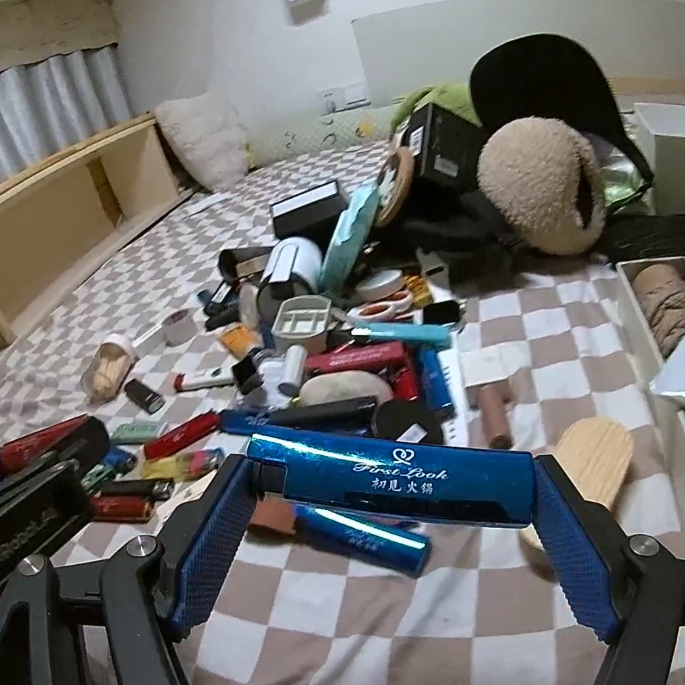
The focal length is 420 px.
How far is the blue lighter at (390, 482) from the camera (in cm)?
11.2
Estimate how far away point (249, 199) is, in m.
0.92
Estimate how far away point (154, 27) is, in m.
0.98
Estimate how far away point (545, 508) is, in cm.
9.7
